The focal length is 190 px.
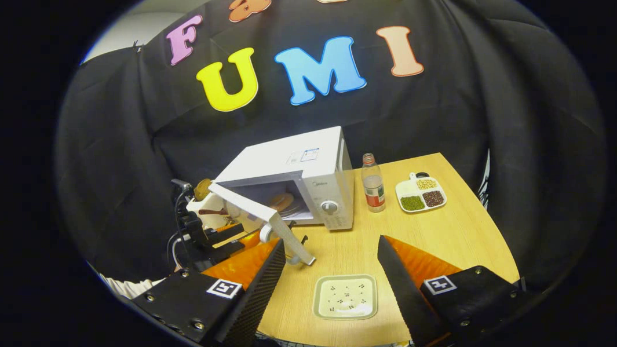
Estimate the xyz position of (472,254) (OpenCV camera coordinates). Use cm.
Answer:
(39.2, 24.0, 27.7)

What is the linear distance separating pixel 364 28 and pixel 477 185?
109.3 cm

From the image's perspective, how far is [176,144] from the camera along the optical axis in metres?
0.785

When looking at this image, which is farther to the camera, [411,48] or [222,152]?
[222,152]

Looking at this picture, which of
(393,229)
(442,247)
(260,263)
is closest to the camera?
(260,263)

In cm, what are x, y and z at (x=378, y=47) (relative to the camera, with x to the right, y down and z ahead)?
(26.6, -58.4, 54.7)

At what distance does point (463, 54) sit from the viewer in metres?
0.430

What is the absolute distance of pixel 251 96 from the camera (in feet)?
2.382

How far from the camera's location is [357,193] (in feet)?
2.134

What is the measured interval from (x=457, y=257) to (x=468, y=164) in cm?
68.2

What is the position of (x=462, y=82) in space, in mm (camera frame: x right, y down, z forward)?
(677, -461, 512)

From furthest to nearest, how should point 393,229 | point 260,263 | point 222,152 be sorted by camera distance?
point 222,152 → point 393,229 → point 260,263

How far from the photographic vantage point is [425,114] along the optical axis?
0.647 metres

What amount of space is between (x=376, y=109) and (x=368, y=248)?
0.597 m

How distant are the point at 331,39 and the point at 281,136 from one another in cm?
53.4

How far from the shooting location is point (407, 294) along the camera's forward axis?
0.228 feet

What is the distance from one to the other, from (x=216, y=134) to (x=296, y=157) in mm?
564

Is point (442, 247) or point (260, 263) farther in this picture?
point (442, 247)

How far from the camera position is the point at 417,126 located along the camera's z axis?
68.2cm

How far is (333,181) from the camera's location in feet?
1.341

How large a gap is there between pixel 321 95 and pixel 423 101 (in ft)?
1.451

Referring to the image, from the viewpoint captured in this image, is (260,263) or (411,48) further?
(411,48)

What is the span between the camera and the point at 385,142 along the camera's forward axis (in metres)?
0.749
